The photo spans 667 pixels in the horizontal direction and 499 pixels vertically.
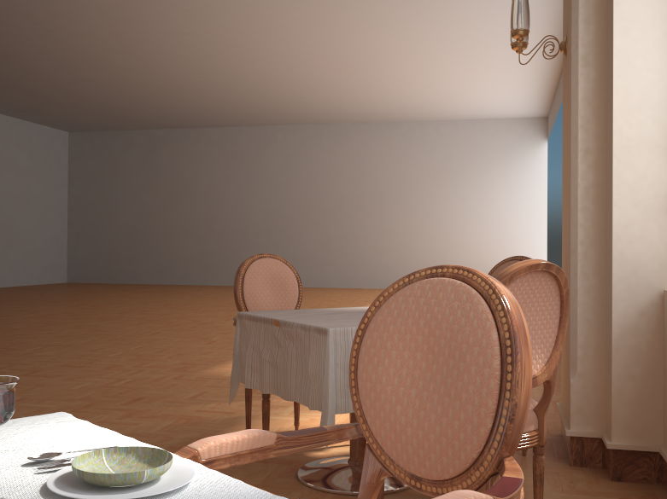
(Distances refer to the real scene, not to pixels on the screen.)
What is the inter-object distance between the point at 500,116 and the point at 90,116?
946 cm

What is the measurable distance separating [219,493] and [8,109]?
698 inches

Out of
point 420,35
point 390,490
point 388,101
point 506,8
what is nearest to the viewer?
point 390,490

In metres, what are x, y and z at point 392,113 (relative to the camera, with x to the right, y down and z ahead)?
(1.33, -3.06, 17.02)

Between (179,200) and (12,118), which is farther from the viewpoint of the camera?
(179,200)

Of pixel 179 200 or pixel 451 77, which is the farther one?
pixel 179 200

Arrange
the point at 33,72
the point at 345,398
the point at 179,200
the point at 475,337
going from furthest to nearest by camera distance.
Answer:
the point at 179,200
the point at 33,72
the point at 345,398
the point at 475,337

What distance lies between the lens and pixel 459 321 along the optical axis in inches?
51.8

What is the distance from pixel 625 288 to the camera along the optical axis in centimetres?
315

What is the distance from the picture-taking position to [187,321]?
9.84 m

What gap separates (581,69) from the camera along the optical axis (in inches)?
133

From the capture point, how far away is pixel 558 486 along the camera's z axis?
309 cm

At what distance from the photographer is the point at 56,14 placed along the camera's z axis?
9.87 meters

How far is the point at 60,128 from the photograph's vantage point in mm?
19389

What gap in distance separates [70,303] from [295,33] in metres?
5.95

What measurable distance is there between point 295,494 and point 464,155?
50.6 feet

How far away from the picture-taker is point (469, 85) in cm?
1403

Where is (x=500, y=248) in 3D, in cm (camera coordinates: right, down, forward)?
(386, -2, 1752)

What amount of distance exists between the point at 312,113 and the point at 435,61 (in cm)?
528

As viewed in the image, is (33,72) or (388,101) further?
(388,101)

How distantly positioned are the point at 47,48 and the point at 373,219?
29.0 feet

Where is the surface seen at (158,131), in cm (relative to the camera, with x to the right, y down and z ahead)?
(-451, -304, 1944)

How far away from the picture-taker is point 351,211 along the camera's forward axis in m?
18.3
